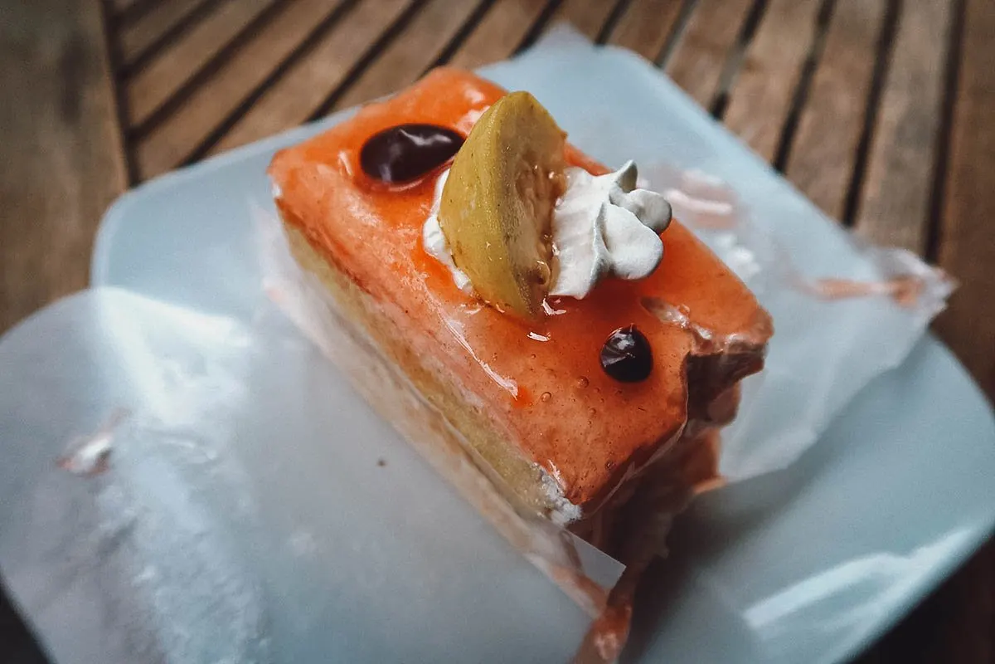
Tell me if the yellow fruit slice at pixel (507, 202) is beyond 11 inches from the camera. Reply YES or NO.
NO
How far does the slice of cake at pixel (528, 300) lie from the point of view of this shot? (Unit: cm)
17.2 centimetres
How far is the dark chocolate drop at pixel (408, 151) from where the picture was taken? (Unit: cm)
19.2 centimetres
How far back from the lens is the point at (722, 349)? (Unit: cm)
17.9 centimetres
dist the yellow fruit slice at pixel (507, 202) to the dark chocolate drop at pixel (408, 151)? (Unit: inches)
1.3 inches
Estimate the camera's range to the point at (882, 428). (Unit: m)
0.213 metres
